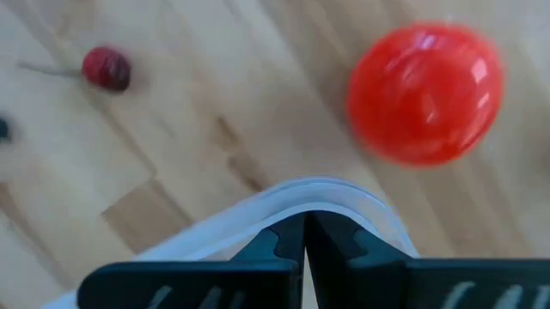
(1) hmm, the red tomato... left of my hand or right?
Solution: Right.
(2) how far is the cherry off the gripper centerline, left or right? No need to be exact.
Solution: Left by 9 centimeters.
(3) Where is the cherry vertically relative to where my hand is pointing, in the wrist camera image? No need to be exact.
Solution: Up by 5 centimeters.
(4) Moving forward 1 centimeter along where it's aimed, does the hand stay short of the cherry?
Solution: Yes.
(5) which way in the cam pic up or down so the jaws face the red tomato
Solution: Up.
